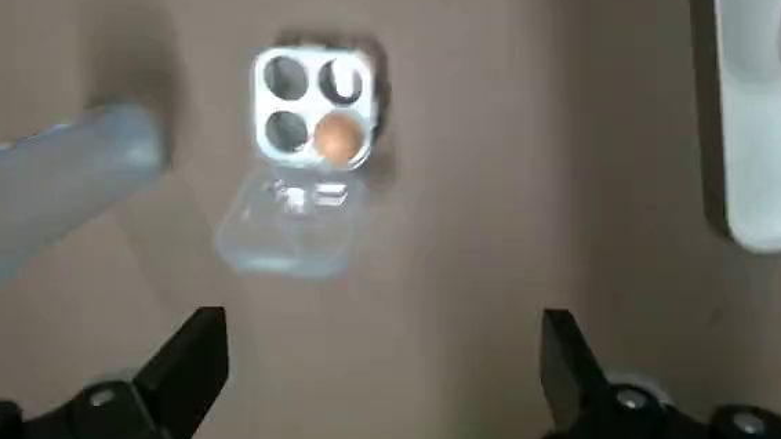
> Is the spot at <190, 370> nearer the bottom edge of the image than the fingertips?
yes
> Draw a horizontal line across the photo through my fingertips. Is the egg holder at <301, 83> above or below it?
above
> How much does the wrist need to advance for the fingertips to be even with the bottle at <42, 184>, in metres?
about 0.219 m
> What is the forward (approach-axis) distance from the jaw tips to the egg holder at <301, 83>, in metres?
about 0.324 m
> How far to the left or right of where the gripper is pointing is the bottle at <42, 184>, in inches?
10.3 in to the left
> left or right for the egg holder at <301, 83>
left
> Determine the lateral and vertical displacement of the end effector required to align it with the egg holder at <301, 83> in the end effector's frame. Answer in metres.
0.098 m to the left; 0.062 m up
